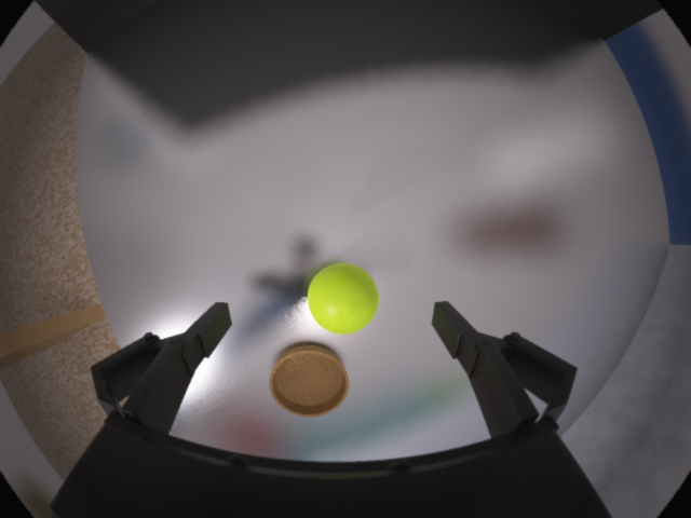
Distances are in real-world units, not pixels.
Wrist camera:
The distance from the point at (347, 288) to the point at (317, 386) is 12.2 centimeters.
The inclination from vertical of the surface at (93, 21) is 0°.
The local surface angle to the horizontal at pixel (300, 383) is 0°.
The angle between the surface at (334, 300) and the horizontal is 23°.
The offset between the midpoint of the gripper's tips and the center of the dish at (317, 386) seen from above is 9.3 centimeters.
